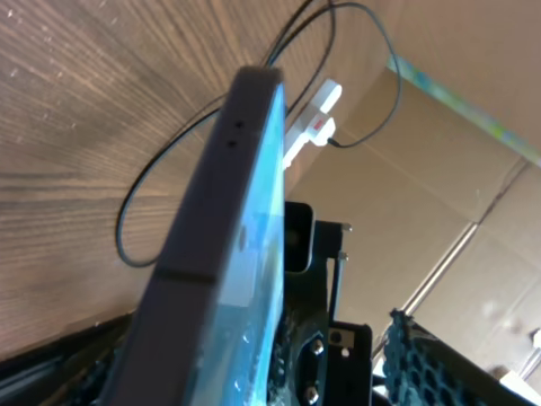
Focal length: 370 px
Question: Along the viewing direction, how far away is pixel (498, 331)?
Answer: 913 millimetres

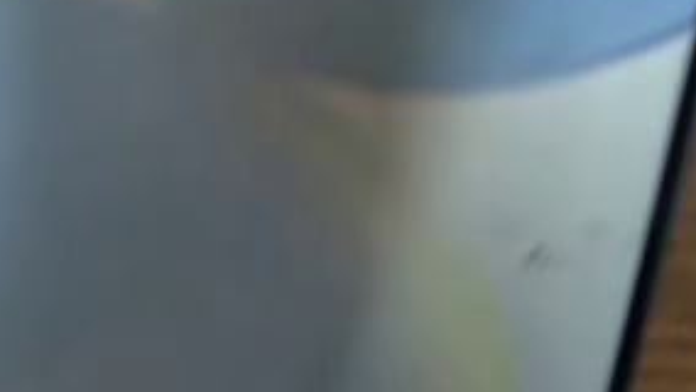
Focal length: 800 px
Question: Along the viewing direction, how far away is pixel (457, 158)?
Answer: 72 millimetres

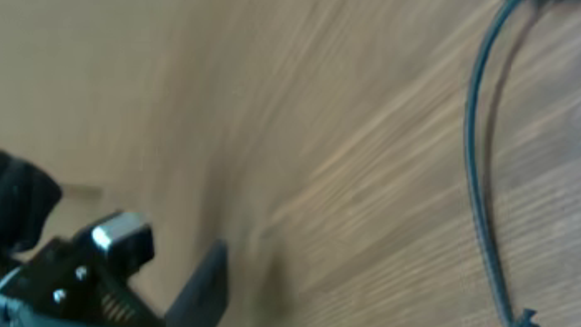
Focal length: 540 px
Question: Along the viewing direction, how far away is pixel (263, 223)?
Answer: 440 millimetres

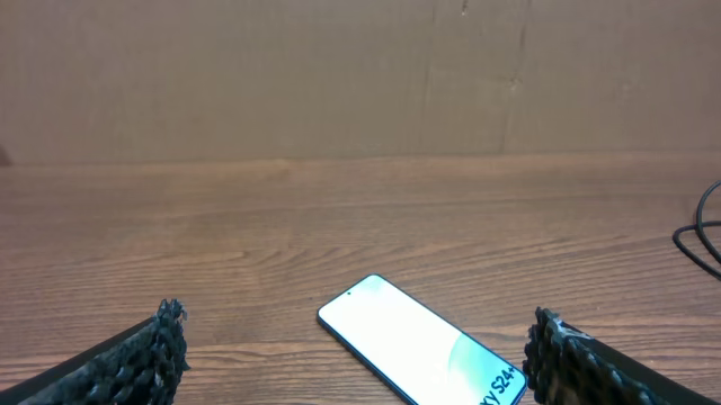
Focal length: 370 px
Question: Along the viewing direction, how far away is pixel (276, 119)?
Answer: 593 millimetres

